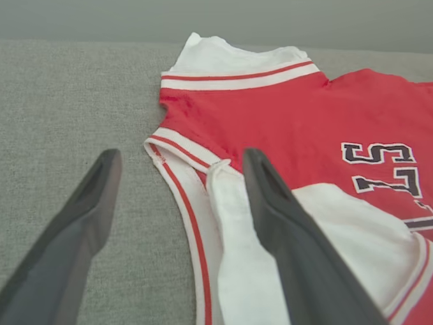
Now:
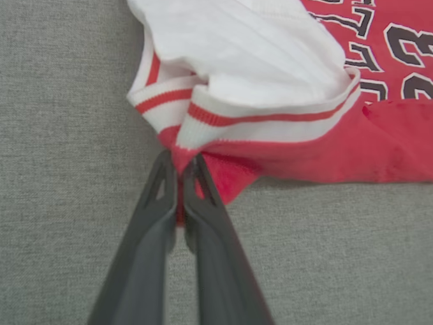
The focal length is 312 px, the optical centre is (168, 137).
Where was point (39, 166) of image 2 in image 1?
out of view
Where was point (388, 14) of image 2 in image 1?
[432, 164]
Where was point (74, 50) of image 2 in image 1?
[129, 269]
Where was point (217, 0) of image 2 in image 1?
hidden
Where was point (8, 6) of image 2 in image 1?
hidden
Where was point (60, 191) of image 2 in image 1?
out of view
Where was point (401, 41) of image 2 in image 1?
out of view
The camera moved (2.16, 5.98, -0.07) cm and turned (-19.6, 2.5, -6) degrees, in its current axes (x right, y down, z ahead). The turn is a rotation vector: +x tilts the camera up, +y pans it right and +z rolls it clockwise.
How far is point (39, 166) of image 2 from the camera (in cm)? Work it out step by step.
Same point in image 1: out of view, so can't triangulate
Estimated depth ≈ 15.9 cm
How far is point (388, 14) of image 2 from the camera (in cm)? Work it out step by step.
Same point in image 1: (432, 164)
Lens distortion: too large to triangulate
Estimated depth ≈ 25.4 cm
